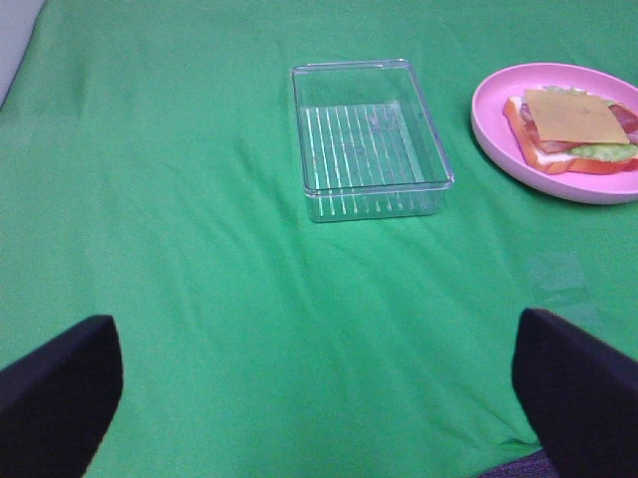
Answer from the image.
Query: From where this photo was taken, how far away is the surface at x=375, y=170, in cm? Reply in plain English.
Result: The surface at x=375, y=170 appears at a camera distance of 50.2 cm.
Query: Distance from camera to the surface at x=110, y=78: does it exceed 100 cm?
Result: no
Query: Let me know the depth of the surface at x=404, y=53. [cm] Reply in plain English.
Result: The camera is separated from the surface at x=404, y=53 by 63.9 cm.
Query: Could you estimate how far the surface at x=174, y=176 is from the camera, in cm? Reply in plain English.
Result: The surface at x=174, y=176 sits 49.5 cm from the camera.
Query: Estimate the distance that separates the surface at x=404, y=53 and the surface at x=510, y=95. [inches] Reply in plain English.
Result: distance from the surface at x=404, y=53 to the surface at x=510, y=95 is roughly 5.8 in
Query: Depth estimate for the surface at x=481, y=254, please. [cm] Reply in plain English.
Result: The surface at x=481, y=254 is at a depth of 43.7 cm.
